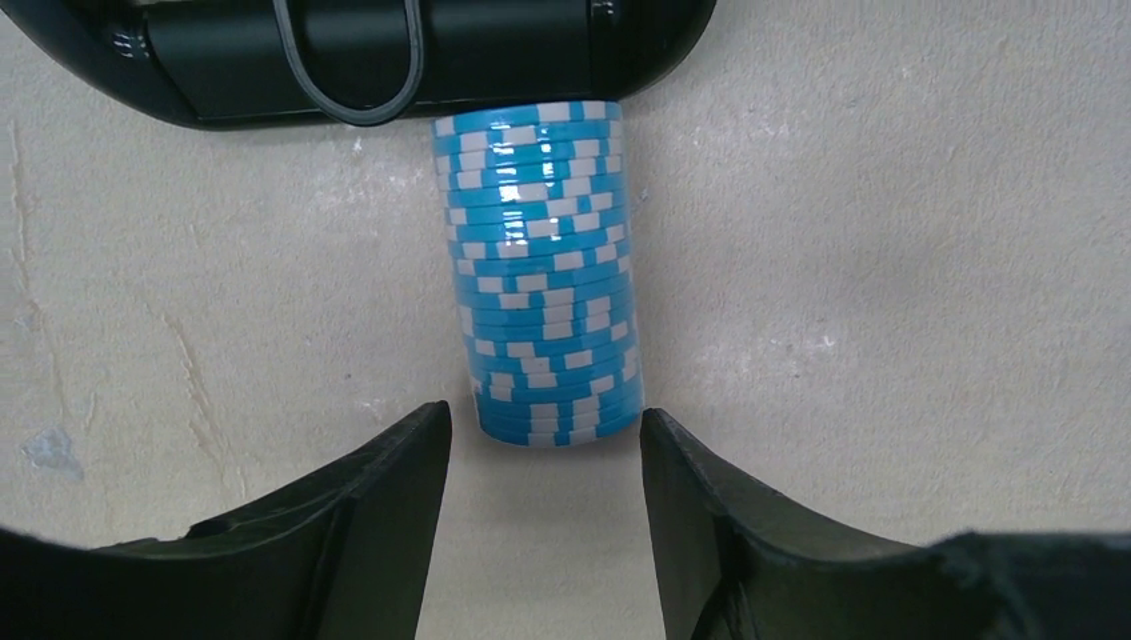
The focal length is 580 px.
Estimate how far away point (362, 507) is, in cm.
8.5
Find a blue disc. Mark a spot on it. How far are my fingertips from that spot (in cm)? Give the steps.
Where the fingertips would meet: at (544, 418), depth ≈ 14.8 cm
Blue disc: at (531, 134), depth ≈ 10.6 cm
Ahead = object depth − fingertip depth = 10.6 − 14.8 = -4.2 cm
Right of the fingertips ≈ 0.0 cm
Down from the fingertips ≈ -5.9 cm
Straight-line distance = √(ahead² + right² + down²) = √((-4.2)² + 0.0² + (-5.9)²) = 7.2 cm
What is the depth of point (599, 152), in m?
0.111
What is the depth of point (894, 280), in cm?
14.8
